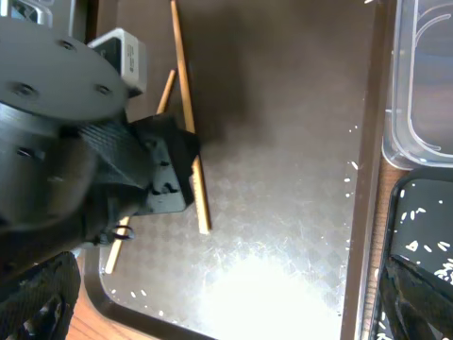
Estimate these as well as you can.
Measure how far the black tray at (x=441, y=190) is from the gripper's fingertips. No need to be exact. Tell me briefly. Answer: approx 21cm
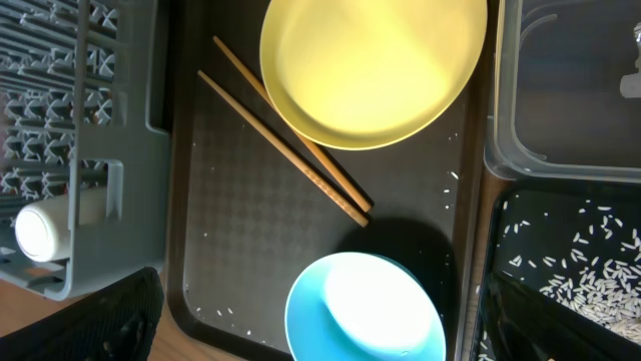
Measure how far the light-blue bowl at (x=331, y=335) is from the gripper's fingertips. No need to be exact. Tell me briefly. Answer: approx 21cm
